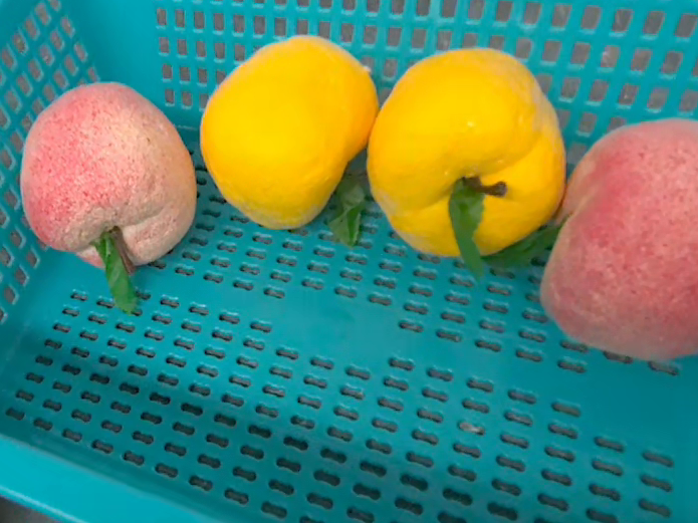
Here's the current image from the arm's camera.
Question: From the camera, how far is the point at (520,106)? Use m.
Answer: 0.275 m

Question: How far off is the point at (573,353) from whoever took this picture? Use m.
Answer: 0.297 m

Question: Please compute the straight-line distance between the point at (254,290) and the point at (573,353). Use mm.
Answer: 132 mm

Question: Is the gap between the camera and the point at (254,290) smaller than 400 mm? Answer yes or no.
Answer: Yes

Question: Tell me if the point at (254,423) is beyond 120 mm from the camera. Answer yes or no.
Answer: Yes

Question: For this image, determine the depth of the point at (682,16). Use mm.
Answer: 301 mm

